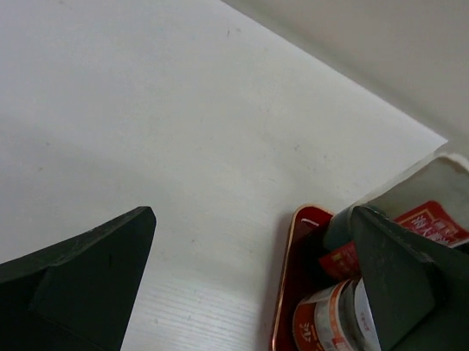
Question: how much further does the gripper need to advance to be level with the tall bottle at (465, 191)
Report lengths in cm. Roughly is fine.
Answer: ~4 centimetres

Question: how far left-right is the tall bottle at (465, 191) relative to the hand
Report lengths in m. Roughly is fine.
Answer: 0.13 metres right

